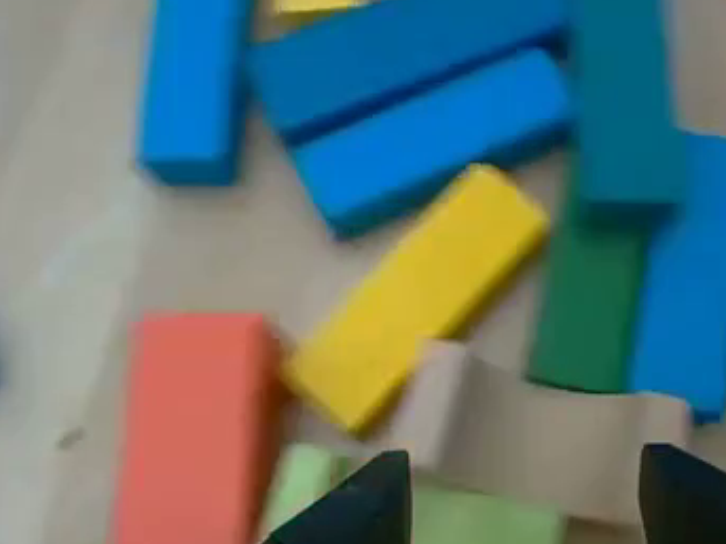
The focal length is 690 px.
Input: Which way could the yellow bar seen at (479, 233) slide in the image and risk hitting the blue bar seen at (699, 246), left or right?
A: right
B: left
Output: A
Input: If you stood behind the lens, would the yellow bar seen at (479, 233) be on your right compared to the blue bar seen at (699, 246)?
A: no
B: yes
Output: A
